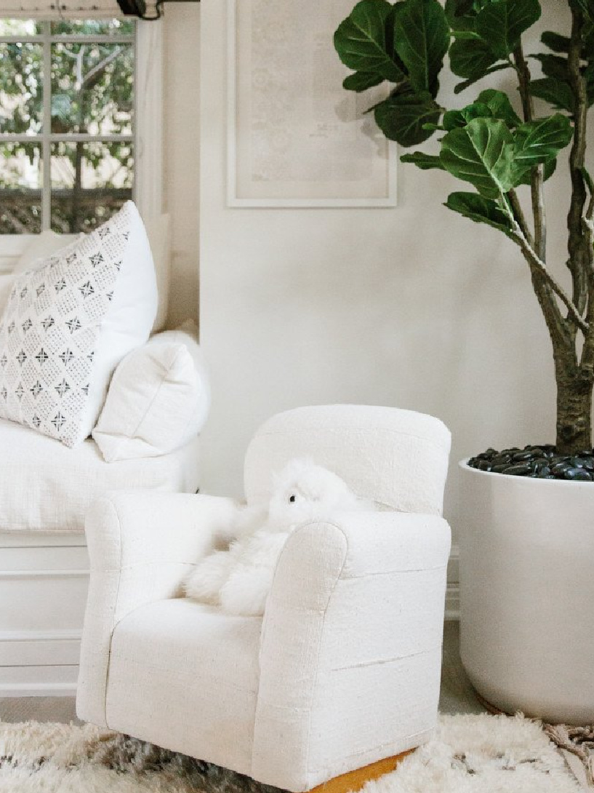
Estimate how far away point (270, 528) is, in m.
1.530
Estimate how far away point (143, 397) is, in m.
1.853
